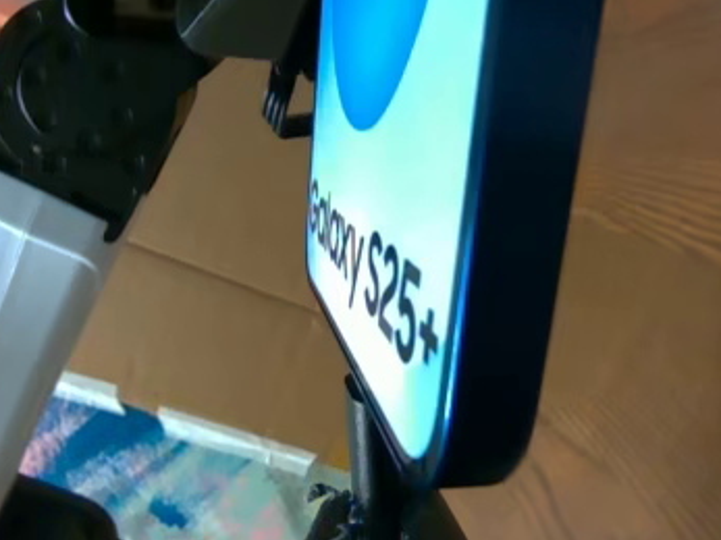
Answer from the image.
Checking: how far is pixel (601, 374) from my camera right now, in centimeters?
58.7 cm.

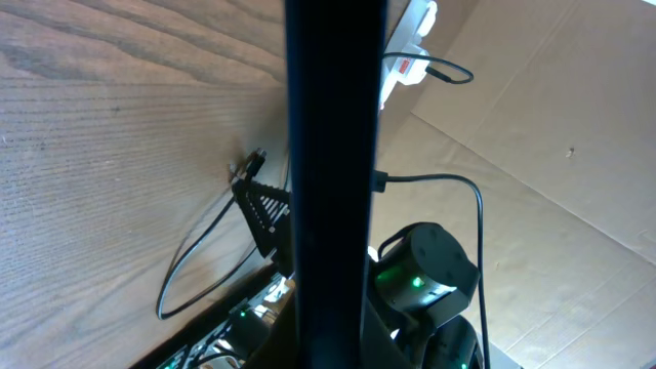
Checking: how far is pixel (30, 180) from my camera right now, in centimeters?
16.7 cm.

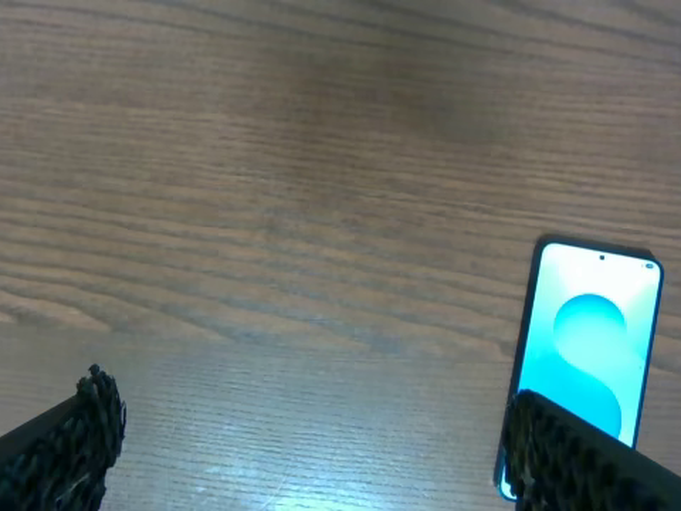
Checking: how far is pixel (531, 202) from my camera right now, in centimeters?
29.2 cm.

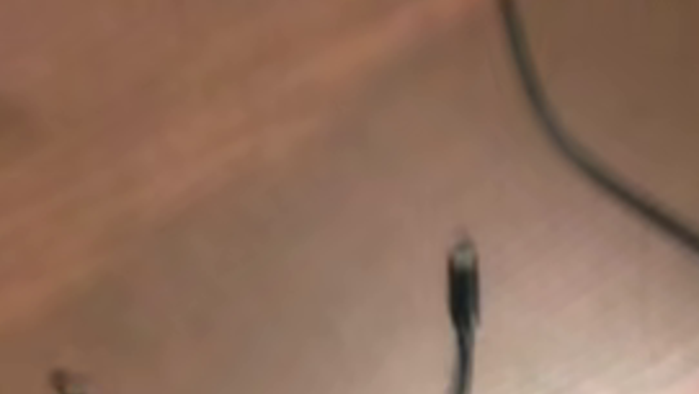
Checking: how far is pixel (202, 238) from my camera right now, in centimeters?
33.6 cm.

